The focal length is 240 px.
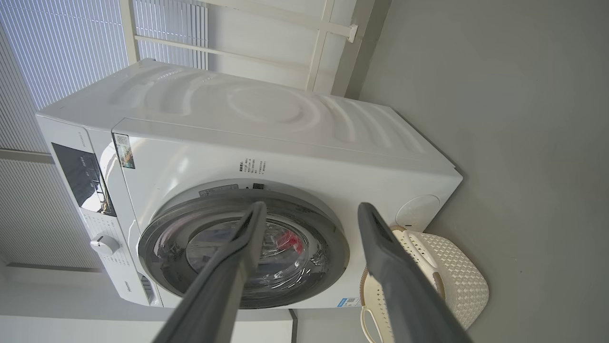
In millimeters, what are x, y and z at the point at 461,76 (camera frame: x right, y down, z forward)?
(378, -222, 545)

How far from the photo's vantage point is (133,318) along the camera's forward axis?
1181 mm

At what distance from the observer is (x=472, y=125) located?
0.506m

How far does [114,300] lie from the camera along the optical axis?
4.062ft

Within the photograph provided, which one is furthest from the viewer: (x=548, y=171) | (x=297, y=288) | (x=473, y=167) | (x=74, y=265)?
(x=74, y=265)

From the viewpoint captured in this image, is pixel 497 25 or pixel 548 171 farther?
pixel 497 25

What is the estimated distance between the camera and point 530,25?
0.396m

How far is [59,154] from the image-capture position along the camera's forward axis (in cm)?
38.1

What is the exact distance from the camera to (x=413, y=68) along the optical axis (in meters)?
0.733

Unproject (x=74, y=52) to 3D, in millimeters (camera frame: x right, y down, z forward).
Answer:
(-974, -508, 966)

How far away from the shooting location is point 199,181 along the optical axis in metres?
0.433

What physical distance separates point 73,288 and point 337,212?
63.78 inches

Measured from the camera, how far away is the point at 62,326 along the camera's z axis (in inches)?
42.67

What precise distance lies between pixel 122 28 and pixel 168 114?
86.3 cm

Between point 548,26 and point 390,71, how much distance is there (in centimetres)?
52.7

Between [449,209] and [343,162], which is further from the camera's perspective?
[449,209]

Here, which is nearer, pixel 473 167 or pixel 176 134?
pixel 176 134

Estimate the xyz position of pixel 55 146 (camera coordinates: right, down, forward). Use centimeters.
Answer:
(-40.6, -3.9, 37.4)

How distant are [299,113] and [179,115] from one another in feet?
0.878

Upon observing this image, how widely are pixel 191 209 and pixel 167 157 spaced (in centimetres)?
9.9

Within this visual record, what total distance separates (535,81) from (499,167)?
160mm

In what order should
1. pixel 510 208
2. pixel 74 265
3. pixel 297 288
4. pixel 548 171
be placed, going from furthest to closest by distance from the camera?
pixel 74 265
pixel 297 288
pixel 510 208
pixel 548 171

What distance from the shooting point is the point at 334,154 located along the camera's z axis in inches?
17.79
